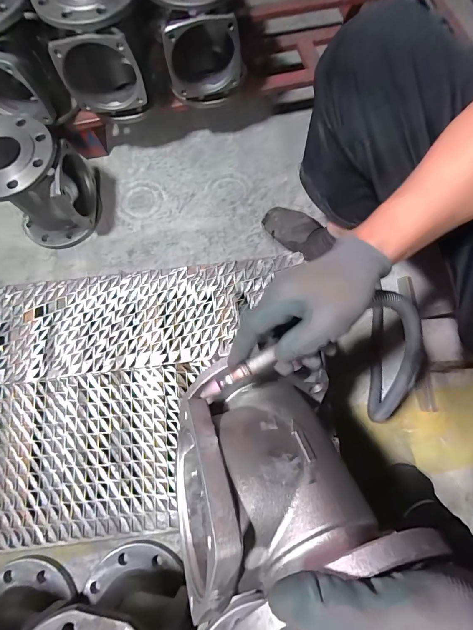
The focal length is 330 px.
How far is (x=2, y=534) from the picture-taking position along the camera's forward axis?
491 millimetres

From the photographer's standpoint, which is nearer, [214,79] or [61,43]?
[61,43]

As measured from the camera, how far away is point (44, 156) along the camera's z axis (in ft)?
2.025

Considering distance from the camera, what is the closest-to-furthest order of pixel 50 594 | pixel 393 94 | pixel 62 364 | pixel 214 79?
pixel 393 94 → pixel 62 364 → pixel 50 594 → pixel 214 79

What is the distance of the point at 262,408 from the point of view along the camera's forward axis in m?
0.361

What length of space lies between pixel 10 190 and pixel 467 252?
2.465ft

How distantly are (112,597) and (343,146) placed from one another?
716 mm

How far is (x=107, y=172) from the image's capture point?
86.7 cm

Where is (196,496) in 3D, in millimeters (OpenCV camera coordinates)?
(-46, 208, 400)

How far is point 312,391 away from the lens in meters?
0.442

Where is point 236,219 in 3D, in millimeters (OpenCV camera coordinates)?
(1, -251, 820)

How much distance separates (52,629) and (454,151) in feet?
2.215

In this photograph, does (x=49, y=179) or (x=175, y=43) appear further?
(x=49, y=179)

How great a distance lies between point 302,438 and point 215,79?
0.765m

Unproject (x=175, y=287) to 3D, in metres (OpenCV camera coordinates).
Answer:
(-0.104, -0.051, 0.565)

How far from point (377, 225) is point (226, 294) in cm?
30.8

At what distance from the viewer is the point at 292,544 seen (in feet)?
0.887

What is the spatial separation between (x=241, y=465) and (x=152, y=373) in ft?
0.899

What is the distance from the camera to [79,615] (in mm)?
427

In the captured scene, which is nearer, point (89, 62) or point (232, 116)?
point (89, 62)

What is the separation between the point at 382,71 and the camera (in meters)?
0.325

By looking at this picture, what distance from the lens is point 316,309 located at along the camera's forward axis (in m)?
0.283

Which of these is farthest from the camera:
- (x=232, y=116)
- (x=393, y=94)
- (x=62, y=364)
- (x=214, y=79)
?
(x=232, y=116)
